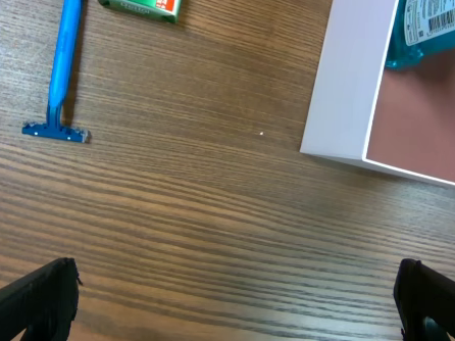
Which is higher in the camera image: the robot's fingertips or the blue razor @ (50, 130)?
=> the blue razor @ (50, 130)
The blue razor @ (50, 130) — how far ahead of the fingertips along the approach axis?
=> 15.2 cm
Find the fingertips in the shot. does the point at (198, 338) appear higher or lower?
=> lower
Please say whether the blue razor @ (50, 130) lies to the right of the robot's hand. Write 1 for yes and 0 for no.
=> 0
